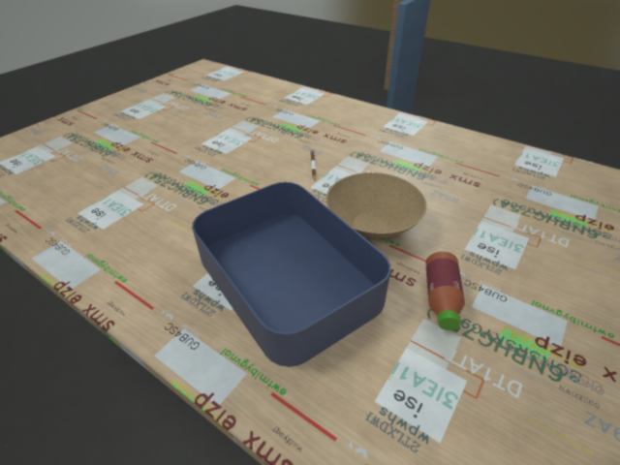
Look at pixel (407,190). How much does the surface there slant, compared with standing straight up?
33°
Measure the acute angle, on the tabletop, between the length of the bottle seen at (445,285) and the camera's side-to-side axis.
81°
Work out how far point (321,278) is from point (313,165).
34.2 centimetres
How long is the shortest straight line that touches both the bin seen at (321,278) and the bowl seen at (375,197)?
0.6 centimetres
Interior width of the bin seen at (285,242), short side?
20.9 centimetres
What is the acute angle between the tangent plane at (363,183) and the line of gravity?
37°
